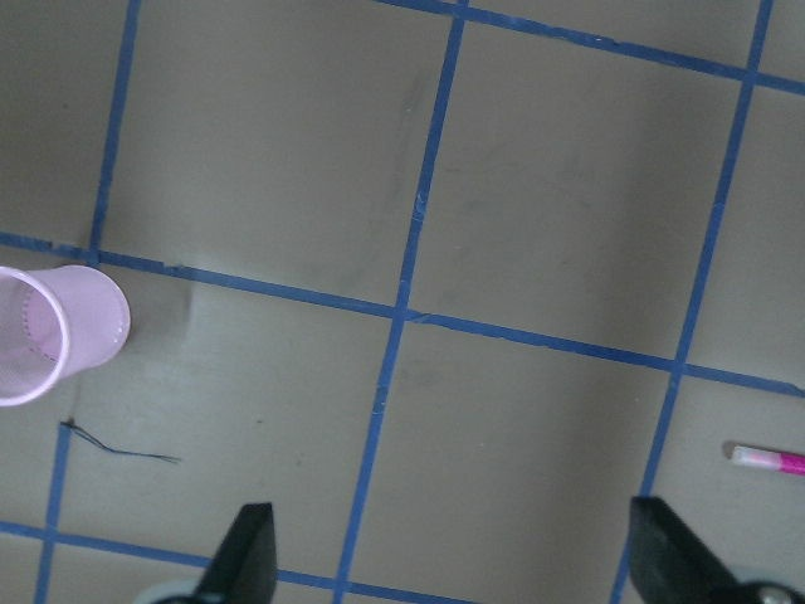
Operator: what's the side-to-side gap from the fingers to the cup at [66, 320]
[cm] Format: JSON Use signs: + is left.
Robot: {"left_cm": 22.7}
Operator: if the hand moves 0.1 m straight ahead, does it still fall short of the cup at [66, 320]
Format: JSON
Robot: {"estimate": true}
